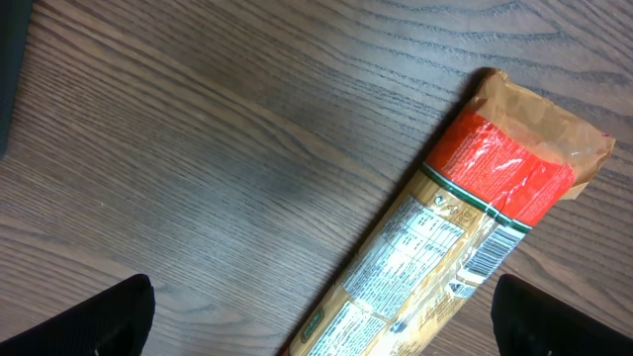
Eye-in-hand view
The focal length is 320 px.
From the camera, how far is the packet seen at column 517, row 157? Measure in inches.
7.0 inches.

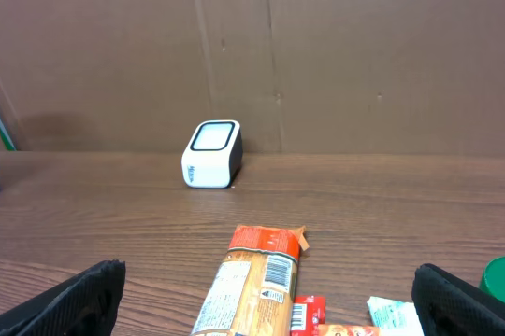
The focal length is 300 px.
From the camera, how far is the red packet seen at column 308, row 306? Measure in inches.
11.5 inches.

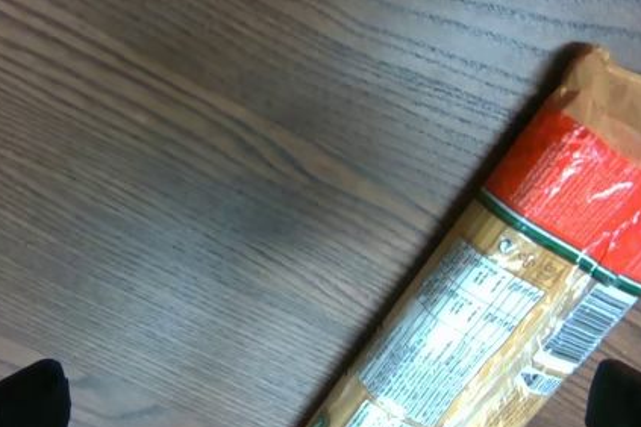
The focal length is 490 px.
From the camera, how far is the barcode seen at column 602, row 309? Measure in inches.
7.9 inches.

